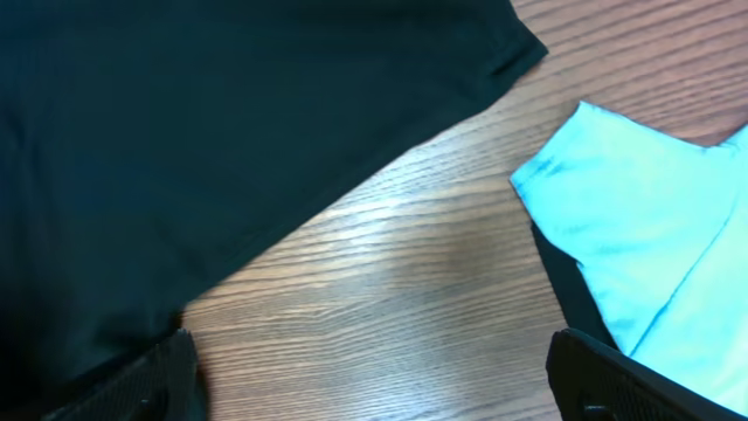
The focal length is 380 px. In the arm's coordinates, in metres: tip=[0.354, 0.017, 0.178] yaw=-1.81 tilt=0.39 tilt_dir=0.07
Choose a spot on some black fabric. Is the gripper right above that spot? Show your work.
Black fabric: pixel (577, 304)
Where the gripper would land: (404, 242)
Offset right in the image: about 0.121 m
Offset up in the image: about -0.040 m
Image right, in the arm's axes = (cos(yaw), sin(yaw)) = (cos(-1.81), sin(-1.81)) = (-0.237, -0.972)
Image up, in the arm's axes = (-sin(yaw), cos(yaw)) = (0.972, -0.237)
Move = offset right * image right + offset up * image up = 0.121 * (-0.237, -0.972) + (-0.040) * (0.972, -0.237) = (-0.068, -0.108) m
Goal = tip + move = (0.354, 0.017) + (-0.068, -0.108) = (0.286, -0.091) m
Distance to move = sqrt((-0.068)^2 + (-0.108)^2) = 0.128 m
Lined up (within 0.02 m)? 0.128 >= 0.02, so no
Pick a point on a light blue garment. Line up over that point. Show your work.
Light blue garment: pixel (635, 194)
Where the gripper would land: (404, 242)
Offset right in the image: about 0.152 m
Offset up in the image: about 0.037 m
Image right, in the arm's axes = (cos(yaw), sin(yaw)) = (cos(-1.81), sin(-1.81)) = (-0.237, -0.972)
Image up, in the arm's axes = (-sin(yaw), cos(yaw)) = (0.972, -0.237)
Move = offset right * image right + offset up * image up = 0.152 * (-0.237, -0.972) + 0.037 * (0.972, -0.237) = (0.000, -0.157) m
Goal = tip + move = (0.354, 0.017) + (0.000, -0.157) = (0.354, -0.140) m
Distance to move = sqrt(0.000^2 + (-0.157)^2) = 0.157 m
Lined up already (within 0.02 m)? 0.157 >= 0.02, so no
